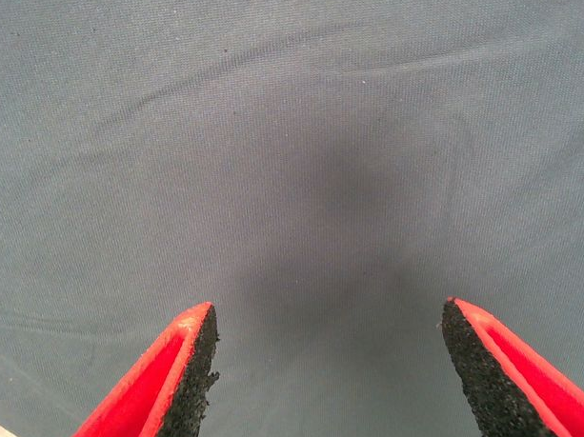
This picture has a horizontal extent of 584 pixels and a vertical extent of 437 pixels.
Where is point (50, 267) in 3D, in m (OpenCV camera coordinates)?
(-0.118, 0.024, 0.179)

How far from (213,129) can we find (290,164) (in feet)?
0.115

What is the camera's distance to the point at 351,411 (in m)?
0.212

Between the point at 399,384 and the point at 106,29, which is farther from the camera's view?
the point at 399,384

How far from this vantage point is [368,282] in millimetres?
180

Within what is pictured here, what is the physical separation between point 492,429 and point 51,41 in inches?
7.36

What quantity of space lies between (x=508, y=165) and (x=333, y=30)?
94 millimetres

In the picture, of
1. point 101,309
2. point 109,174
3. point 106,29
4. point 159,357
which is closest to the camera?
point 159,357

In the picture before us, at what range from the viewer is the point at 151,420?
6.2cm

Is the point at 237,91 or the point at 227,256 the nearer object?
the point at 237,91

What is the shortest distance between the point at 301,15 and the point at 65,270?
0.159 metres

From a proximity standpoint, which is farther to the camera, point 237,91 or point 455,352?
point 237,91

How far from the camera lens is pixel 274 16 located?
138 mm

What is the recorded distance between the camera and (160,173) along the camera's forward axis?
16.1 cm

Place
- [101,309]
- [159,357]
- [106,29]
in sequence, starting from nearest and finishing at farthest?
[159,357] → [106,29] → [101,309]

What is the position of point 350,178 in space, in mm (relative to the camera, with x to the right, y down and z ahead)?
(25, -17, 161)

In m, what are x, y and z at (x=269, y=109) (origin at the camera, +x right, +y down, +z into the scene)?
(-0.009, -0.045, 0.150)

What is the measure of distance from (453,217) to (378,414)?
127mm

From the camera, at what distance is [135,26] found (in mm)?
139

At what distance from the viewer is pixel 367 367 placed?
0.654 feet

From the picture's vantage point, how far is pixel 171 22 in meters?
0.139

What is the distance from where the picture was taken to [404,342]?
0.193 metres

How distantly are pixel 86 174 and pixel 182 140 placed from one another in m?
0.047
